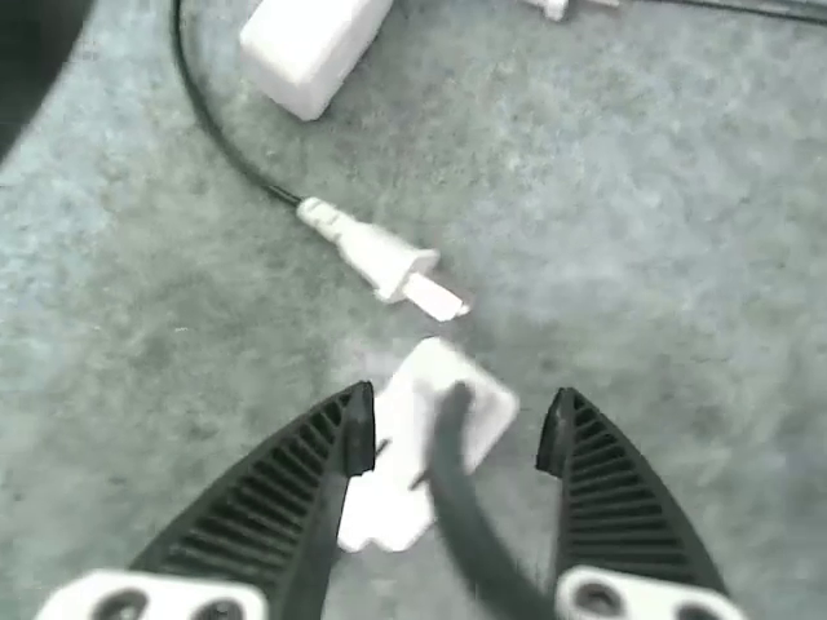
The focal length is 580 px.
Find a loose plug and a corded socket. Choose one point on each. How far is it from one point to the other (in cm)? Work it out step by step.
Loose plug: at (376, 258), depth ≈ 16.8 cm
Corded socket: at (481, 411), depth ≈ 16.2 cm
Difference in the image plane ≈ 5.2 cm
Depth difference = 16.8 − 16.2 = 0.6 cm
Total distance = √(difference in the image plane² + depth difference²) = √(5.2² + 0.6²) = 5.2 cm
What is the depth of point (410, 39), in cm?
18.4
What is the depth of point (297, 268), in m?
0.18
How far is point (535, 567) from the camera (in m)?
0.16
